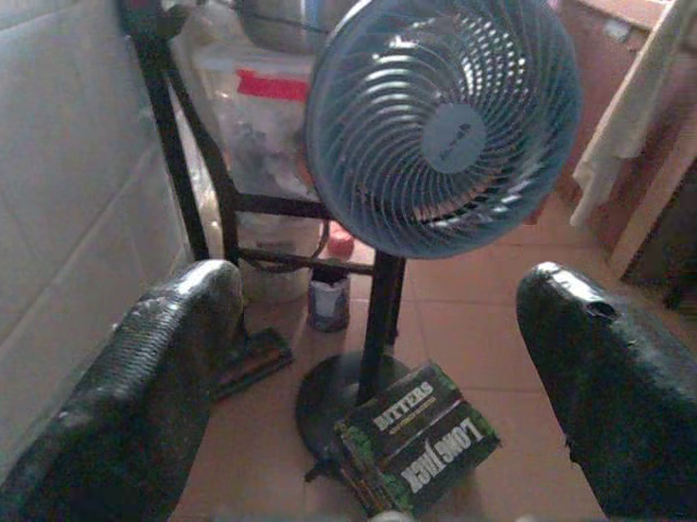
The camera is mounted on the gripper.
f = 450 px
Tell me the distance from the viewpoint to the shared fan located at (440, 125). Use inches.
Close to 14.9 inches.
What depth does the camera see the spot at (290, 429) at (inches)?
Its depth is about 34.0 inches.
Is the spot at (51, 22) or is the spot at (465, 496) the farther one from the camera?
That's the spot at (465, 496).
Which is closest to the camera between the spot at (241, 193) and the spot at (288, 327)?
Going with the spot at (241, 193).
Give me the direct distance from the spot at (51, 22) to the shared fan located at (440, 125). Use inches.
Approximately 16.6 inches.
